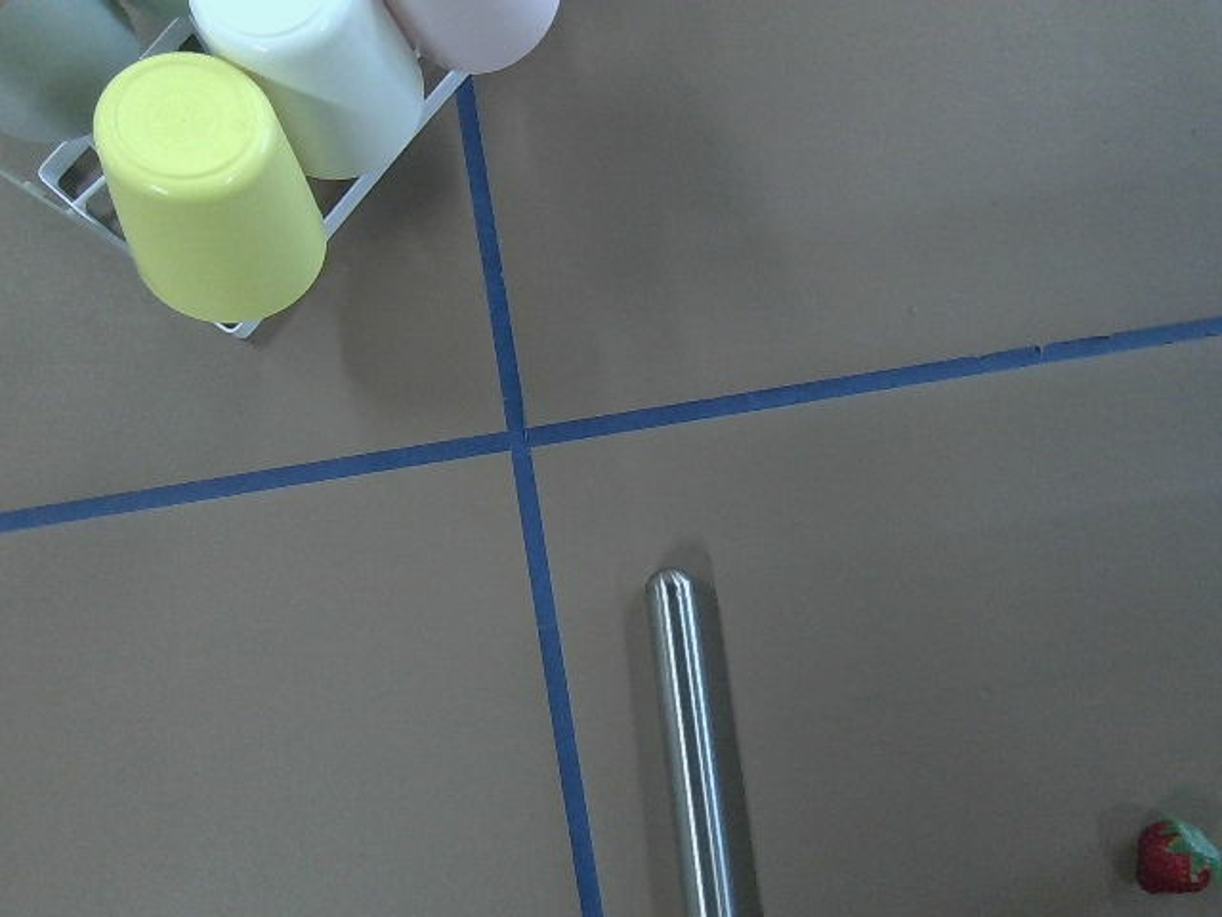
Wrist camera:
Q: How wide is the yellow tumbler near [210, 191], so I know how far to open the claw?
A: Something like 65 mm.
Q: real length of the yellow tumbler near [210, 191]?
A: 100 mm, roughly.
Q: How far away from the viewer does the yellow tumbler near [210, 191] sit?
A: Close to 295 mm.
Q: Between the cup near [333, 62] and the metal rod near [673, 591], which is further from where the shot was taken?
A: The metal rod, it's more distant.
